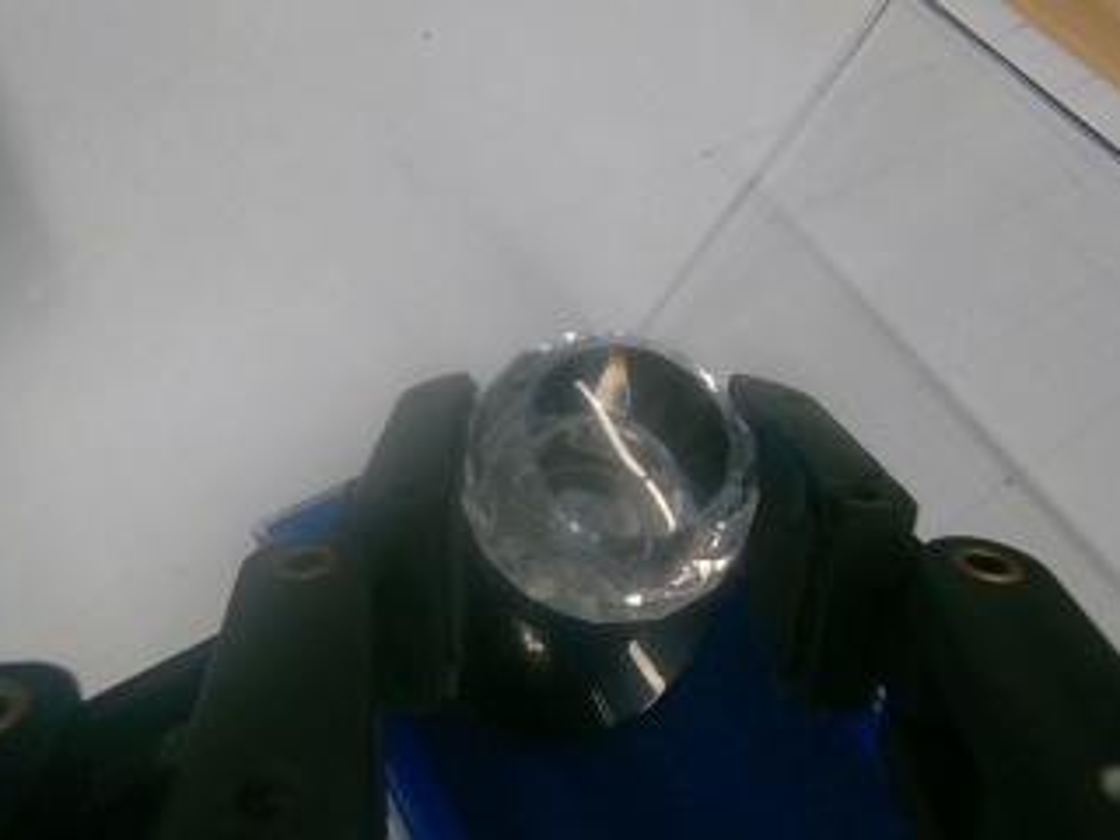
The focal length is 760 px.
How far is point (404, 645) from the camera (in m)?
0.080
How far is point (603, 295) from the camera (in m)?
0.195
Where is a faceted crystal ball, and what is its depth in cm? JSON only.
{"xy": [593, 463], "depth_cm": 9.4}
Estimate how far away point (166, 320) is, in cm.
17.9
